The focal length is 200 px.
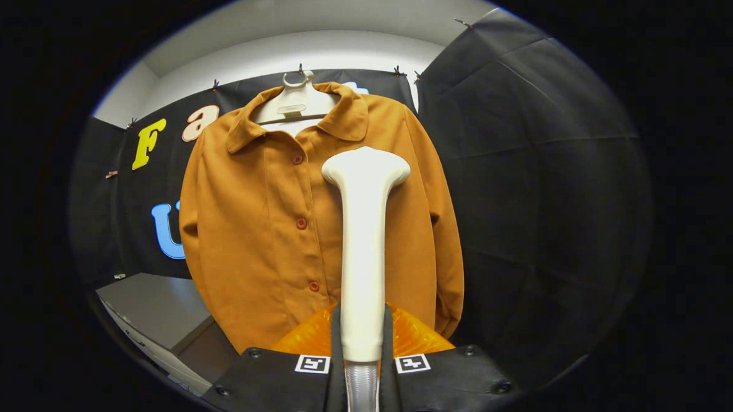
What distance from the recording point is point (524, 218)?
456mm

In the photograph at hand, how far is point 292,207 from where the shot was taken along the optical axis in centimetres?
25.3

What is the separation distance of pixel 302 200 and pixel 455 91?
85.8cm

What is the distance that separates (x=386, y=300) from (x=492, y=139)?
0.652m

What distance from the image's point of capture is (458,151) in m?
0.739

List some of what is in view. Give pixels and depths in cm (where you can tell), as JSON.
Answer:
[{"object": "grey box", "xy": [149, 309]}, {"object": "rust-orange buttoned shirt", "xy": [261, 234], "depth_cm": 24.5}, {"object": "white plastic garment steamer", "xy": [364, 234], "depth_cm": 13.5}]

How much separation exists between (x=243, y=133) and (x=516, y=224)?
69.7 centimetres

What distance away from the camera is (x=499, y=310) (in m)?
0.480

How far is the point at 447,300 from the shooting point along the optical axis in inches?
11.84

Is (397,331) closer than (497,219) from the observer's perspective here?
Yes

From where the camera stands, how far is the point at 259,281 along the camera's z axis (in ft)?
0.771

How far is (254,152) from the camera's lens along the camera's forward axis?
257mm

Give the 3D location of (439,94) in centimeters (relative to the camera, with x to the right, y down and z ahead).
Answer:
(35.5, -62.9, 80.3)

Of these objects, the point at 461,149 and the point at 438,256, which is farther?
the point at 461,149

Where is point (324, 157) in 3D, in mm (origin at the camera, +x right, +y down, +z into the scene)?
(-58, -77, 268)

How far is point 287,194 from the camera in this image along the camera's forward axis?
0.255m

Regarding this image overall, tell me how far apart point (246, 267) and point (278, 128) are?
0.785 feet

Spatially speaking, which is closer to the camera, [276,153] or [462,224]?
[276,153]
